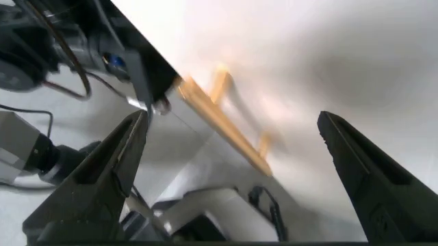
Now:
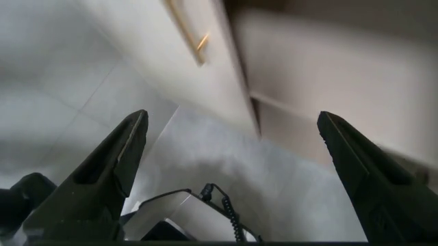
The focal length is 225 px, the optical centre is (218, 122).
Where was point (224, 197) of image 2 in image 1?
[274, 205]
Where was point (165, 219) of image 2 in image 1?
[206, 213]
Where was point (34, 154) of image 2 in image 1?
[102, 126]
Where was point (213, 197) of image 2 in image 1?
[262, 202]
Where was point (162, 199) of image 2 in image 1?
[206, 192]
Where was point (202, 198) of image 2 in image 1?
[248, 200]
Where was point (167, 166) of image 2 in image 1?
[218, 161]
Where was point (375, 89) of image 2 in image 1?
out of view
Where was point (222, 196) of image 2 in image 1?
[272, 204]
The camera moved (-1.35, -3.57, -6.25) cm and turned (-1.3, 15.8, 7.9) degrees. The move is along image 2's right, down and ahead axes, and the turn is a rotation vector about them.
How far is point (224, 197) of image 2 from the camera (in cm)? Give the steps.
Same point in image 1: (274, 205)
Lens distortion: small
Without the rotation = (274, 205) rotated by (1.3, -15.8, -7.9) degrees = (221, 193)
Shift in y = 193 - 197 = -4 px, too small to triangulate
Estimated depth: about 72.5 cm
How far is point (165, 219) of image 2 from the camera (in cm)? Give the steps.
Same point in image 1: (206, 213)
Lens distortion: small
Without the rotation = (206, 213) rotated by (1.3, -15.8, -7.9) degrees = (155, 216)
Shift in x = 155 - 165 = -10 px
Pixels from centre = 155 - 218 = -63 px
Depth = (focal length * move right - pixels from centre * move ahead) / shift = (225 * (-1.35) - (-63) * (-6.25)) / (-10) = (-303.75 - 393.75) / (-10) = -697.5 / (-10) = 69.8 cm
